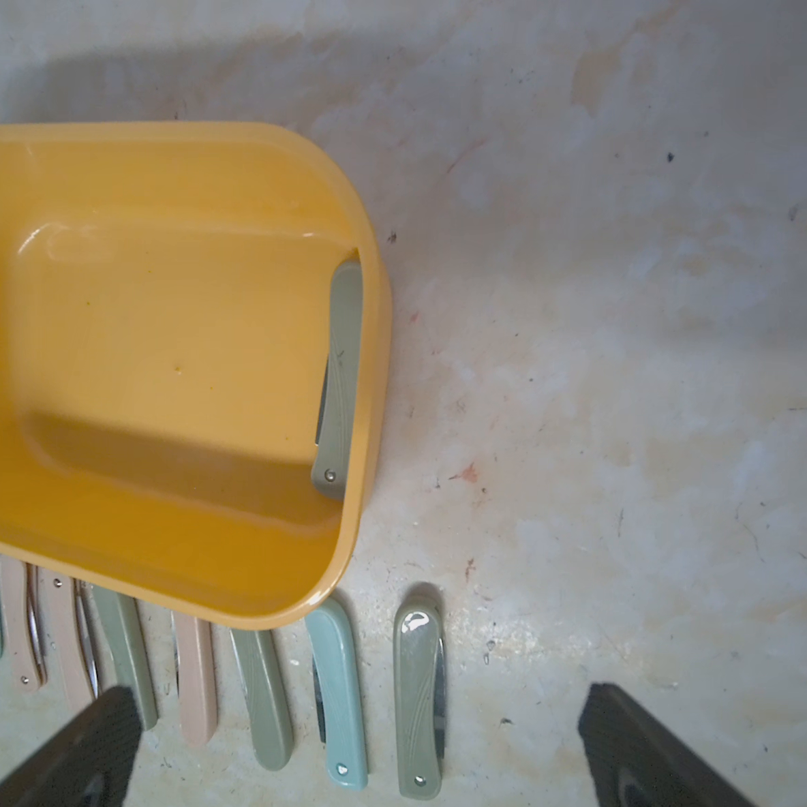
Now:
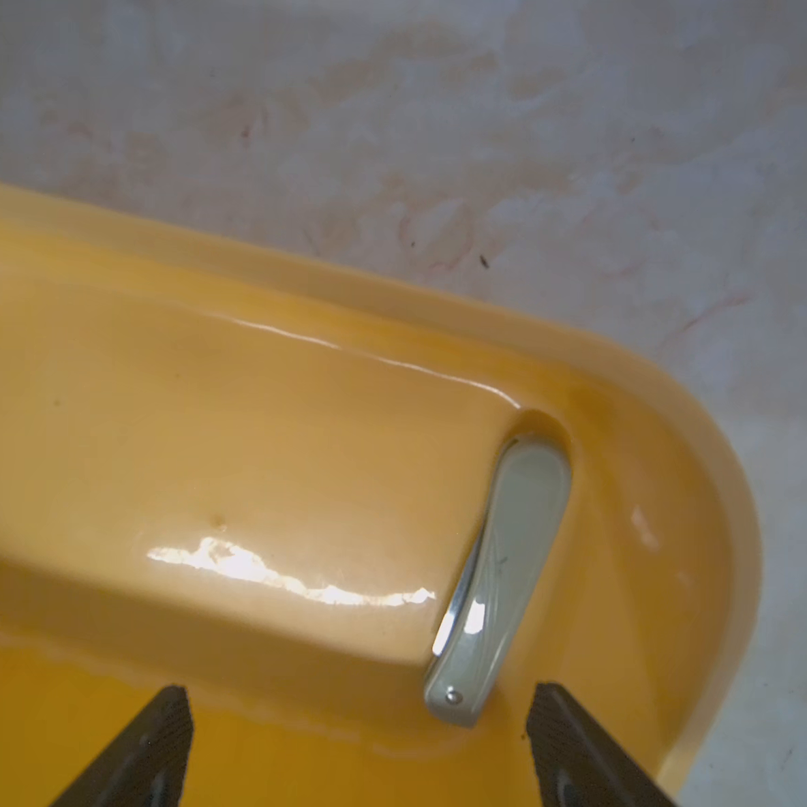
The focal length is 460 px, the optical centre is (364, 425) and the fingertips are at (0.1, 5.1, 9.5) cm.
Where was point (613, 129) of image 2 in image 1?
[375, 54]
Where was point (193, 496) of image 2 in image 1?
[167, 356]
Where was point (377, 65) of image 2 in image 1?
[239, 58]
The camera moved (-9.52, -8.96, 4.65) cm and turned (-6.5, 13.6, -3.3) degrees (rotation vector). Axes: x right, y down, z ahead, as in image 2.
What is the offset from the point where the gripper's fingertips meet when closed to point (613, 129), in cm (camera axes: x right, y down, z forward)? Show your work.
Same point in image 1: (375, 54)
Lens distortion: small
Corrected for the turn = (375, 54) rotated by (6.5, -13.6, 3.3) degrees = (285, -51)
Shift in x = 285 - 613 = -328 px
Pixels from centre = 285 - 364 = -79 px
Depth = (focal length · move right - pixels from centre · move ahead) / shift = (460 · (-9.52) - (-79) · 4.65) / (-328) = (-4379.2 - (-367.35)) / (-328) = -4011.85 / (-328) = 12.2 cm
Right of the camera ≈ 6.6 cm
Down from the camera ≈ -7.4 cm
Offset = (right, down, depth) - fingertips = (6.6, -7.4, 12.2) - (0.1, 5.1, 9.5) = (6.5, -12.5, 2.7) cm
Would closing now pinch that exact spot? no
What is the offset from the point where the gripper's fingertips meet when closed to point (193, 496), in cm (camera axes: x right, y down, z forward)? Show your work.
Same point in image 1: (167, 356)
Lens distortion: small
Corrected for the turn = (167, 356) rotated by (6.5, -13.6, 3.3) degrees = (19, 270)
Shift in y = 270 - 496 = -226 px
Pixels from centre = 270 - 425 = -155 px
Depth = (focal length · move down - pixels from centre · move ahead) / shift = (460 · (-8.96) - (-155) · 4.65) / (-226) = (-4121.6 - (-720.75)) / (-226) = -3400.85 / (-226) = 15.0 cm
Right of the camera = (x - centre x) · depth / focal length = (193 - 364) · 15.0 / 460 = -5.6 cm
Down from the camera = (y - centre y) · depth / focal length = (496 - 425) · 15.0 / 460 = 2.3 cm
Offset = (right, down, depth) - fingertips = (-5.6, 2.3, 15.0) - (0.1, 5.1, 9.5) = (-5.7, -2.8, 5.5) cm
Would closing now pinch that exact spot? no
